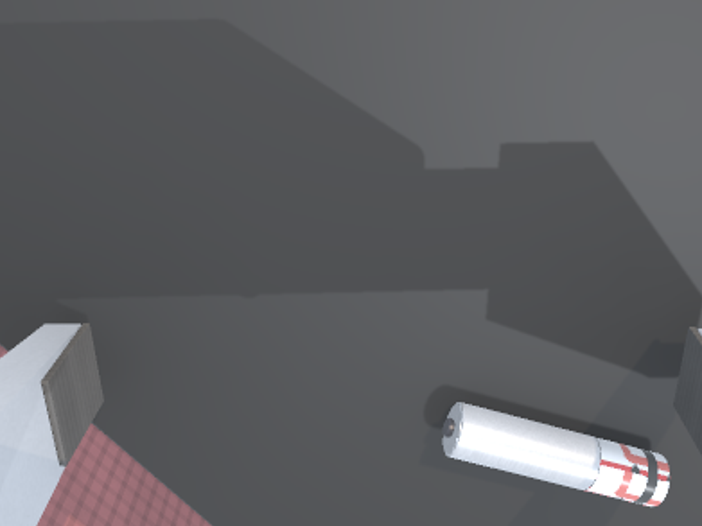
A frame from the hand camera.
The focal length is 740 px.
Q1. At what distance from the camera does the battery seen at (555, 455) appear? Use a full sentence.
A1. Looking through the camera, the battery seen at (555, 455) is about 14.1 cm away.

Q2. Tell me the distance between the spot at pixel (101, 15) and the battery seen at (555, 455). Use a full sentence.
A2. The vector from the spot at pixel (101, 15) to the battery seen at (555, 455) has a length of 11.0 cm.

Q3. i need the depth for the spot at pixel (656, 203)
Use a full sentence.
A3. The camera is separated from the spot at pixel (656, 203) by 12.7 cm.

Q4. How far does the spot at pixel (632, 334) lie from the point of view of this shot? Use a full sentence.
A4. The spot at pixel (632, 334) lies at roughly 14.0 cm from the camera.

Q5. The spot at pixel (101, 15) or the spot at pixel (564, 304), which one's closer? Use a full sentence.
A5. Comparing how far the spot at pixel (564, 304) and the spot at pixel (101, 15) are from the camera, the nearer is the spot at pixel (101, 15).

Q6. Report the depth value at the spot at pixel (103, 61). Use a full sentence.
A6. The spot at pixel (103, 61) is at a depth of 11.7 cm.

Q7. Camera-to-spot at pixel (4, 361) range? Use a full sentence.
A7. The depth of the spot at pixel (4, 361) is 12.3 cm.

Q8. how far between the spot at pixel (103, 61) and the spot at pixel (4, 361)
Use a full sentence.
A8. The spot at pixel (103, 61) and the spot at pixel (4, 361) sit about 5.1 cm from each other.

